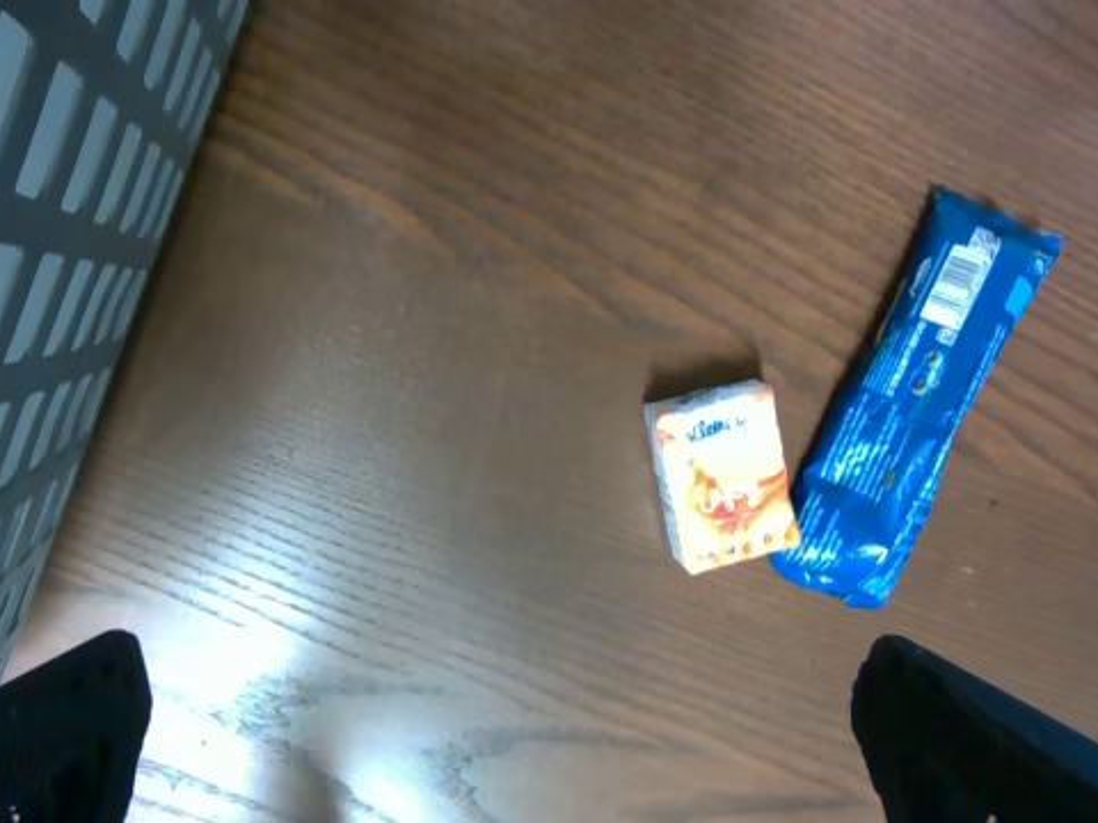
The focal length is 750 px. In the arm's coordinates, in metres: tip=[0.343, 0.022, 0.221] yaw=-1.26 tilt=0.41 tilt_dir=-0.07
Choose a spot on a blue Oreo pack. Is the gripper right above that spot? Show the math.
Blue Oreo pack: at (865, 490)
Spot straight below the gripper: (409, 451)
Error right in the picture ~ 0.201 m
Error up in the picture ~ -0.015 m
Picture right, in the arm's axes = (cos(yaw), sin(yaw)) = (cos(-1.26), sin(-1.26)) = (0.306, -0.952)
Picture up, in the arm's axes = (-sin(yaw), cos(yaw)) = (0.952, 0.306)
Move = error right * picture right + error up * picture up = 0.201 * (0.306, -0.952) + (-0.015) * (0.952, 0.306) = (0.047, -0.196) m
New position = tip + move = (0.343, 0.022) + (0.047, -0.196) = (0.390, -0.174) m
Distance to move = sqrt(0.047**2 + (-0.196)**2) = 0.202 m
Lined up (within 0.02 m)? 0.202 >= 0.02, so no
